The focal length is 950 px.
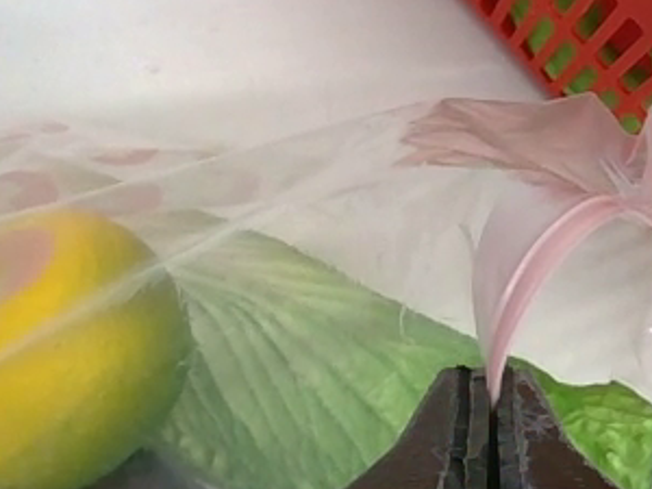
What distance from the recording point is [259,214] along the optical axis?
1.325ft

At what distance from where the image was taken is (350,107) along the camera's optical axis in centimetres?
43.8

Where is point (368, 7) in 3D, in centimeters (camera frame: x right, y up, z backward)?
(2.2, 11.1, -45.2)

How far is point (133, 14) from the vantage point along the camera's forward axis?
43.5 centimetres

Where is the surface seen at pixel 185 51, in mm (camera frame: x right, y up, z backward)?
(-59, 84, -434)

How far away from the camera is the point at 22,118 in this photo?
0.415 metres

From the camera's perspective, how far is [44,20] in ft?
1.409

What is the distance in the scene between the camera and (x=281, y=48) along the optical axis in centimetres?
44.1

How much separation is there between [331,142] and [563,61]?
0.359 ft

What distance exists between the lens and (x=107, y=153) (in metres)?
0.409

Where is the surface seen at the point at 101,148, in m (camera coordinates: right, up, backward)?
(-0.089, 0.039, -0.410)

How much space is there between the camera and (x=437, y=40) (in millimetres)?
453

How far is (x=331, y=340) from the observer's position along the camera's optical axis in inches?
11.10

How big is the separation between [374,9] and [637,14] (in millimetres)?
151
